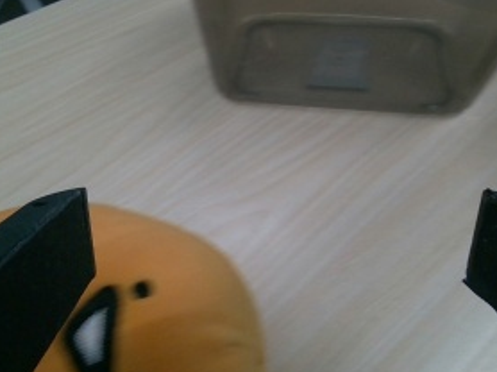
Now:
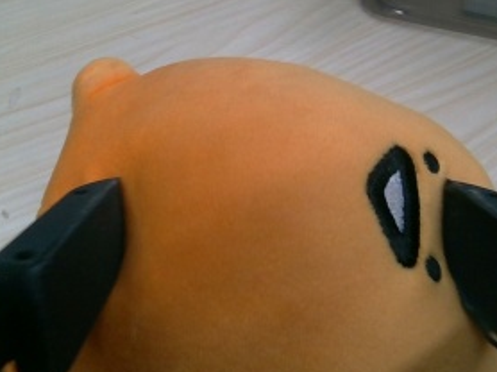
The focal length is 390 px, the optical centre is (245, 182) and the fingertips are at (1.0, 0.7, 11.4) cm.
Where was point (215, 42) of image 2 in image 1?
[94, 147]
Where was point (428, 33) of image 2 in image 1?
[277, 109]
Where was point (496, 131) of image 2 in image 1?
[330, 193]
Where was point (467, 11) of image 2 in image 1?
[309, 85]
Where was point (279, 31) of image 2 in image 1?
[150, 128]
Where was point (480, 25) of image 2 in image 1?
[318, 97]
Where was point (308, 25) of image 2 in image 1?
[175, 119]
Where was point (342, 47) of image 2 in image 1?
[204, 134]
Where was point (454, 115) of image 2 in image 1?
[296, 184]
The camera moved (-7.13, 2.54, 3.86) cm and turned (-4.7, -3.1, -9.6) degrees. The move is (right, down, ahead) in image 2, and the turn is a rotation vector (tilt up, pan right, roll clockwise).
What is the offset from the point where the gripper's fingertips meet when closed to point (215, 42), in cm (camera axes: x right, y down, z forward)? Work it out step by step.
Same point in image 1: (94, 147)
Lens distortion: small
With the camera's turn undone = (94, 147) rotated by (4.7, 3.1, 9.6) degrees = (126, 93)
Parallax in x = 126 - 215 = -89 px
Pixels from centre = 126 - 245 = -119 px
Depth = (focal length * move right - pixels from centre * move ahead) / parallax = (390 * (-7.13) - (-119) * 3.86) / (-89) = (-2780.7 - (-459.34)) / (-89) = -2321.36 / (-89) = 26.1 cm
Right of the camera = (x - centre x) * depth / focal length = (215 - 245) * 26.1 / 390 = -2.0 cm
Down from the camera = (y - centre y) * depth / focal length = (42 - 182) * 26.1 / 390 = -9.4 cm
From the fingertips = (right, down, depth) - fingertips = (-2.0, -9.4, 26.1) - (1.0, 0.7, 11.4) = (-3.0, -10.1, 14.7) cm
If I closed now, would that point be between the fingertips? no
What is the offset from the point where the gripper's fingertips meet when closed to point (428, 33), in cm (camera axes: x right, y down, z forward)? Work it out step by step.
Same point in image 1: (277, 109)
Lens distortion: small
With the camera's turn undone = (277, 109) rotated by (4.7, 3.1, 9.6) degrees = (314, 83)
Parallax in x = 314 - 428 = -114 px
Pixels from centre = 314 - 245 = 69 px
Depth = (focal length * move right - pixels from centre * move ahead) / parallax = (390 * (-7.13) - 69 * 3.86) / (-114) = (-2780.7 - 266.34) / (-114) = -3047.04 / (-114) = 26.7 cm
Right of the camera: about 12.7 cm
Down from the camera: about -10.4 cm
From the fingertips = (right, down, depth) - fingertips = (12.7, -10.4, 26.7) - (1.0, 0.7, 11.4) = (11.7, -11.1, 15.3) cm
If I closed now, would that point be between the fingertips? no
